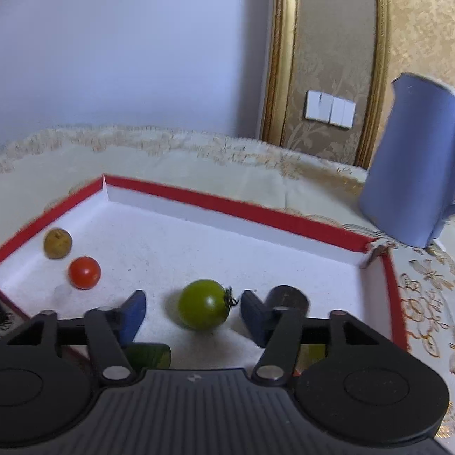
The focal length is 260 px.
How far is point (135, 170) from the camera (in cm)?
38.5
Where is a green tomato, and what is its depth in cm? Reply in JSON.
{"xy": [205, 302], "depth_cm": 14.1}
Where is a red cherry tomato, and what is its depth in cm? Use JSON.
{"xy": [84, 272], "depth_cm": 18.2}
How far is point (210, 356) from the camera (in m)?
0.155
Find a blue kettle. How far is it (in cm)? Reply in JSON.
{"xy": [415, 174], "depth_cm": 23.2}
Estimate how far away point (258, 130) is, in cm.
76.7
